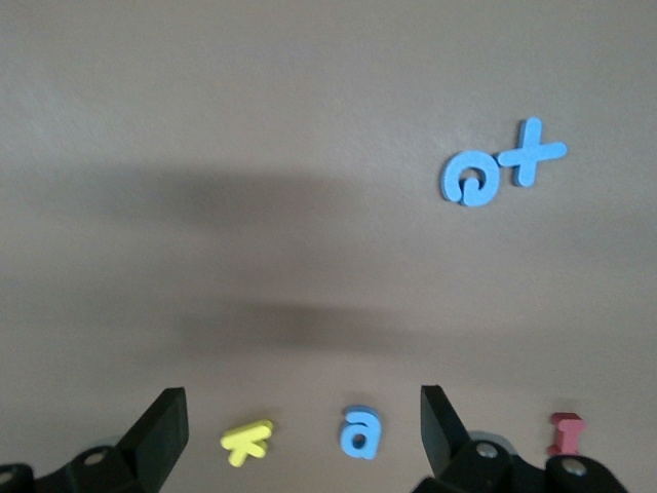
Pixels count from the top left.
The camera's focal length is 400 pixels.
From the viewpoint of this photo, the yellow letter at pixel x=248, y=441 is 0.256 m away.
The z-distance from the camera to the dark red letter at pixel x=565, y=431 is 0.252 m.
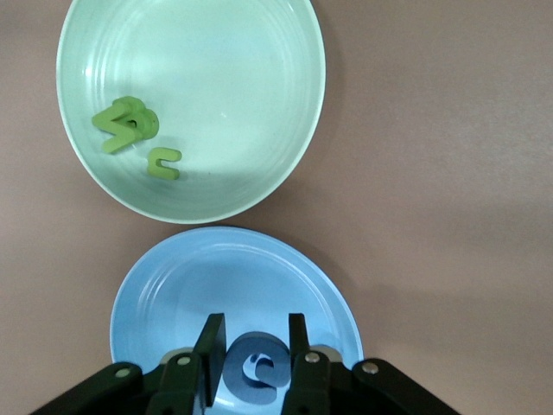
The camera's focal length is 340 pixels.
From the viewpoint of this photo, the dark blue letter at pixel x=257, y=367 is 0.135 m away.
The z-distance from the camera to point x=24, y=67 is 0.280 m.
